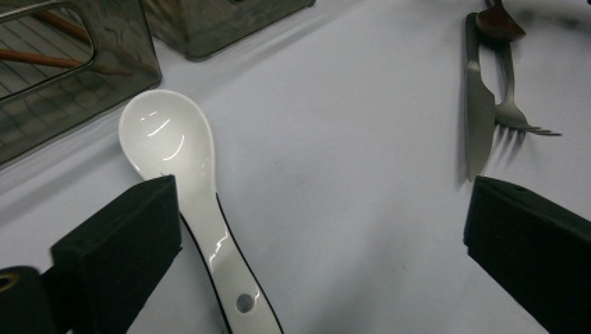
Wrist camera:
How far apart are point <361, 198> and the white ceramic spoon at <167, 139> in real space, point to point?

103mm

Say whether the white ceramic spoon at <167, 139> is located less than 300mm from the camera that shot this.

yep

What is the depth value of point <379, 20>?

282mm

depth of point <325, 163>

169mm

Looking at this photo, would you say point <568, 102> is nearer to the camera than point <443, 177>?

nope

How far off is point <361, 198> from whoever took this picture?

157mm

